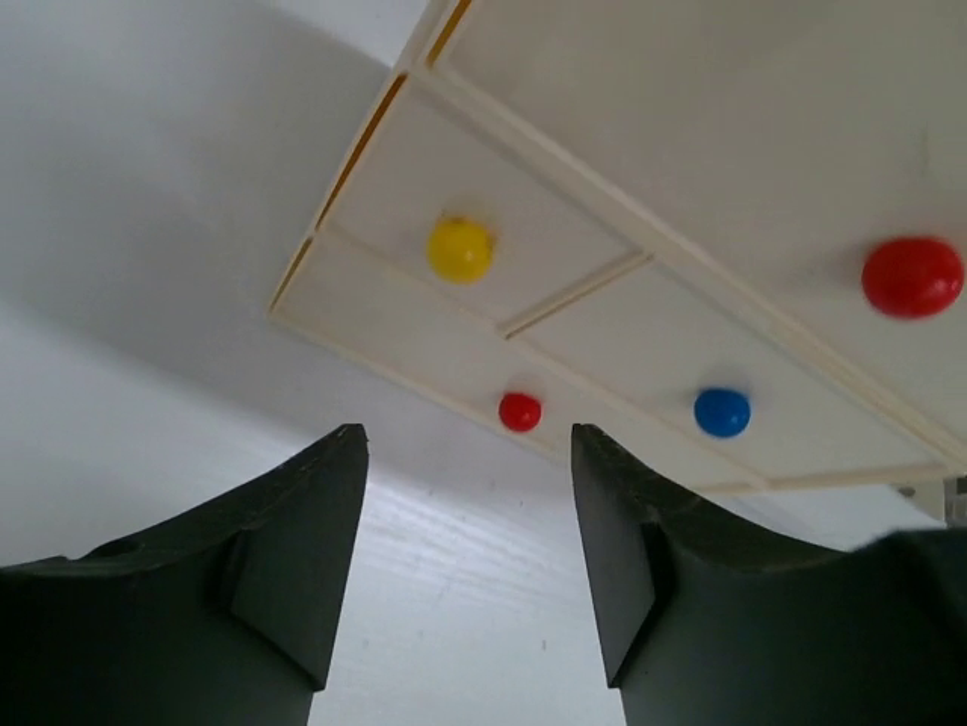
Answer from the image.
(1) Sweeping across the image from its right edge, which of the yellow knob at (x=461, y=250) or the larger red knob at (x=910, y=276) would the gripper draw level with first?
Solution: the larger red knob
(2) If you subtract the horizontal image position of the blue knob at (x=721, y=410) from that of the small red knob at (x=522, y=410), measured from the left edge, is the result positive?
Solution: no
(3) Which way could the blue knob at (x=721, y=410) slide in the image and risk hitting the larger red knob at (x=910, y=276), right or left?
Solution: right
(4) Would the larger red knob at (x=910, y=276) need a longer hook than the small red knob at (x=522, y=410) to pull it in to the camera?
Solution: no
